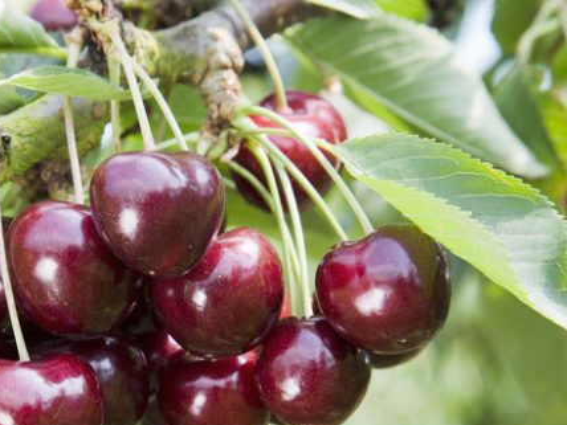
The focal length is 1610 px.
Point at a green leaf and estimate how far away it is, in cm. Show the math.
Position in the image: (417, 82)
Endpoints: (309, 21), (545, 167)
Span in pixels = √((545 − 309)² + (167 − 21)²) = 278 px
Real span ≈ 6.9 cm
Distance = focal length × real span / span in pixels = 1610 × 6.9 / 278 = 40.0 cm
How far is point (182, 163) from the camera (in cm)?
28.3
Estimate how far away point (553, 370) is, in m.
0.479
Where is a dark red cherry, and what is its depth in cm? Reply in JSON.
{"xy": [33, 419], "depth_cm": 27.9}
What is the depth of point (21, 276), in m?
0.289
